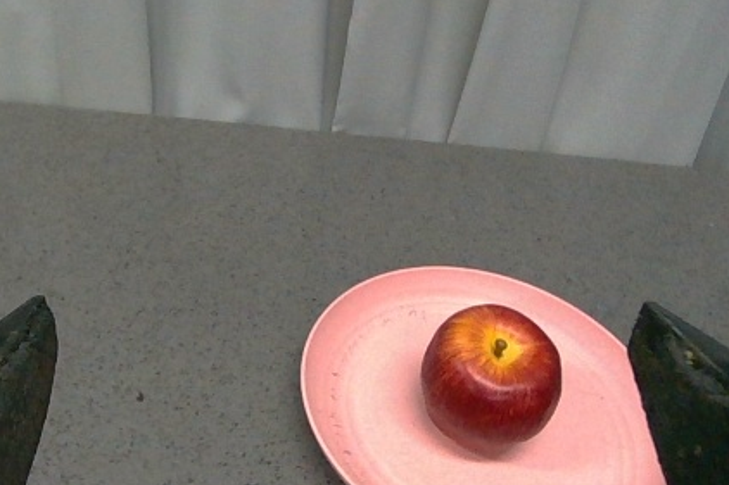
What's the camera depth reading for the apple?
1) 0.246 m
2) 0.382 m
2)
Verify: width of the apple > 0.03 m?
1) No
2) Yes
2)
